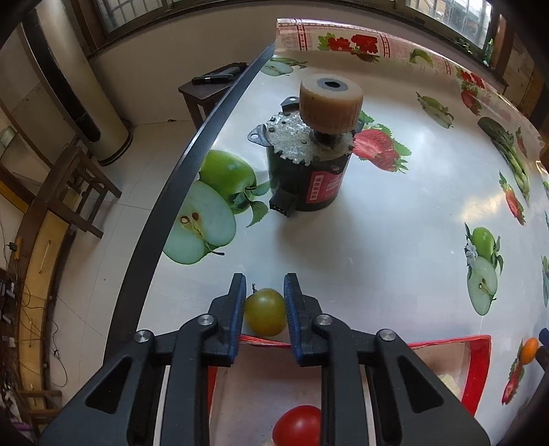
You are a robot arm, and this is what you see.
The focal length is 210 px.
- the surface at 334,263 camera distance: 0.14 metres
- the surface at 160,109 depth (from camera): 1.34 metres
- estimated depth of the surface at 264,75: 0.23 metres
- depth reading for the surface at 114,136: 1.24 metres
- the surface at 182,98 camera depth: 1.23 metres
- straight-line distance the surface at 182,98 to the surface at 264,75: 1.36 metres
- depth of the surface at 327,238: 0.15 metres
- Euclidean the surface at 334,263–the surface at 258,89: 0.20 metres
